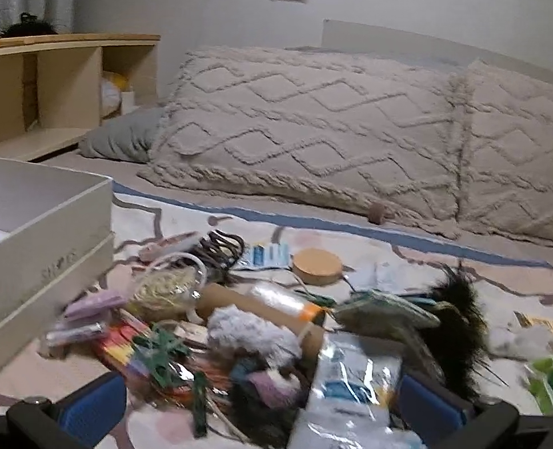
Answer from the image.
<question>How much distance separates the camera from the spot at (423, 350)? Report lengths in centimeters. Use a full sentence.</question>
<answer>The distance from the camera to the spot at (423, 350) is 32.3cm.</answer>
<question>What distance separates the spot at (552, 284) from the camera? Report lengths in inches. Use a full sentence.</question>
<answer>The spot at (552, 284) sits 21.3in from the camera.</answer>
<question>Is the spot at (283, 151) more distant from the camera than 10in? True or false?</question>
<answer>True</answer>
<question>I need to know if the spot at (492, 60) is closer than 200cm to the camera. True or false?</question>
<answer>True</answer>
